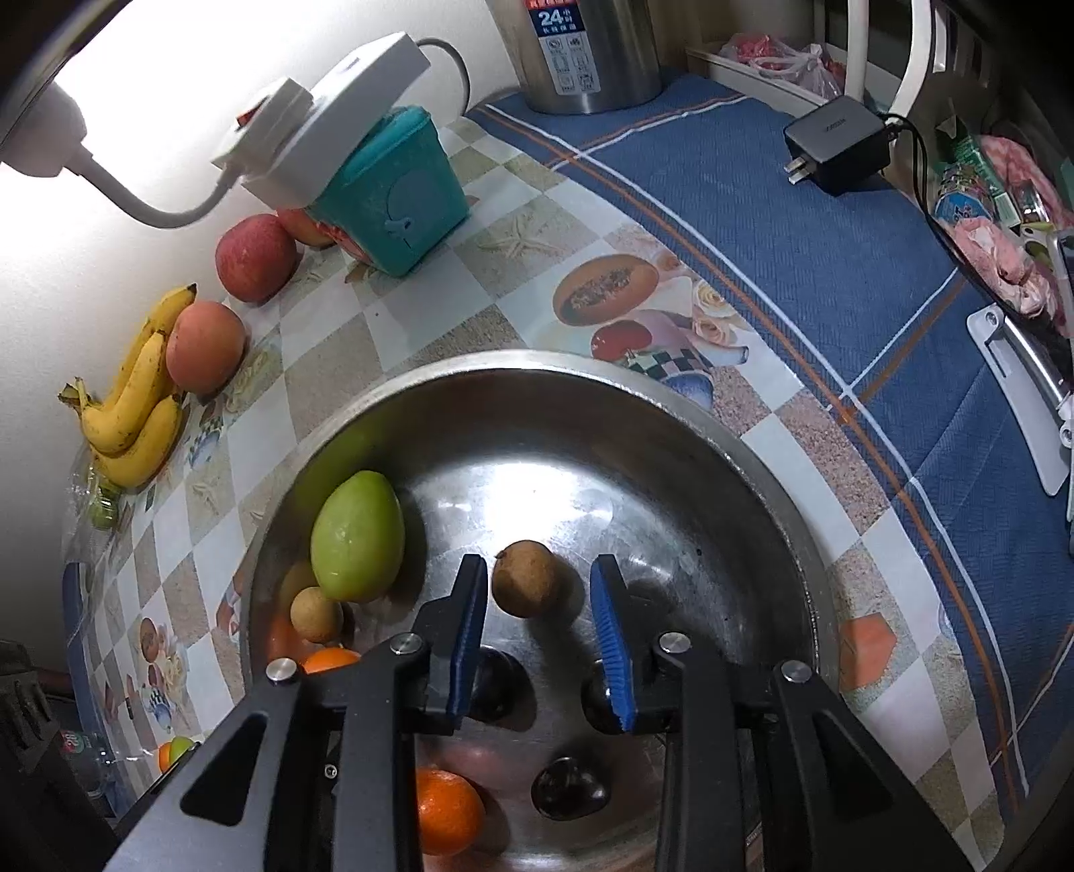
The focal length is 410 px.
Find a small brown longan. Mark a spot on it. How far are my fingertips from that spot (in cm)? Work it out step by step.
Where the fingertips would meet: pixel (538, 574), depth ≈ 12.9 cm
Small brown longan: pixel (523, 573), depth ≈ 11.6 cm
Forward = object depth − fingertip depth = 11.6 − 12.9 = -1.3 cm
Right of the fingertips ≈ -0.4 cm
Down from the fingertips ≈ -0.4 cm
Distance = √(forward² + right² + down²) = √((-1.3)² + (-0.4)² + (-0.4)²) = 1.4 cm
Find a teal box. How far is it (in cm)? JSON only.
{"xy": [393, 198], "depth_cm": 17.5}
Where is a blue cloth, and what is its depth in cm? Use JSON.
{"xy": [852, 267], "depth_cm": 14.7}
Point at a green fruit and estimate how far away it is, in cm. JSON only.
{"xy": [356, 543], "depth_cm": 14.0}
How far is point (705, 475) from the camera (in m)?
0.12
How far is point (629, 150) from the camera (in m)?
0.21
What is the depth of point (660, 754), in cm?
11.6
